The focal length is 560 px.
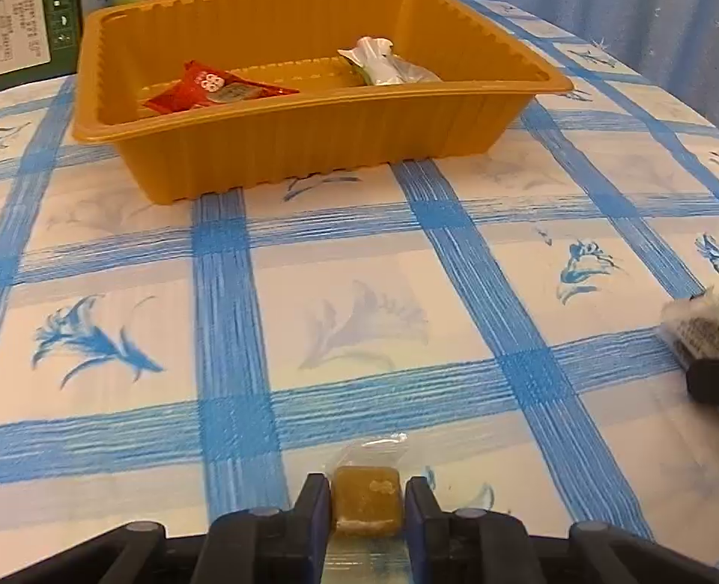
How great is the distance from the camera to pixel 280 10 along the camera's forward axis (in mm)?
390

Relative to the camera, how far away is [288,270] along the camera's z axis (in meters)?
0.249

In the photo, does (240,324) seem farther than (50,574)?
Yes

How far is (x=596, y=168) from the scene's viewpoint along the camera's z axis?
1.136ft

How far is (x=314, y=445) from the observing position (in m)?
0.184

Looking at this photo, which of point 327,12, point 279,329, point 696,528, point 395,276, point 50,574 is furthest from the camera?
point 327,12

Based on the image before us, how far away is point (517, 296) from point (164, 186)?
0.597 ft

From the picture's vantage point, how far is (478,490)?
0.570ft

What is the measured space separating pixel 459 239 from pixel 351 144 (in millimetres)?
79

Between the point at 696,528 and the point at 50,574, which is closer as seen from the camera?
the point at 50,574

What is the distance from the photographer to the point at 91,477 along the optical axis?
167 millimetres

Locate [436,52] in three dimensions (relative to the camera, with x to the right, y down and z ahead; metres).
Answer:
(0.057, -0.184, 0.397)

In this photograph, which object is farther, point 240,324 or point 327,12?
point 327,12

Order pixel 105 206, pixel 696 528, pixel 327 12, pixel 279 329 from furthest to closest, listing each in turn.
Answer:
pixel 327 12, pixel 105 206, pixel 279 329, pixel 696 528

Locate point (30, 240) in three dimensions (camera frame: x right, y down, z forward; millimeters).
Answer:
(-174, -31, 260)

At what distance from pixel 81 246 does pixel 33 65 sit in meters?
0.294

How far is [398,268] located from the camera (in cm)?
25.5

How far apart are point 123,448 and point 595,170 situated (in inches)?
12.68

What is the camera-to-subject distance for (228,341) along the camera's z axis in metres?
0.216

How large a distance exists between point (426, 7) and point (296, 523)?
1.357 feet

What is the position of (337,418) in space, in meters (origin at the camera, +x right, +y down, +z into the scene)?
(-0.008, 0.044, 0.193)

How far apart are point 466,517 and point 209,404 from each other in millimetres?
121

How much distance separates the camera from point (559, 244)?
27.8 centimetres
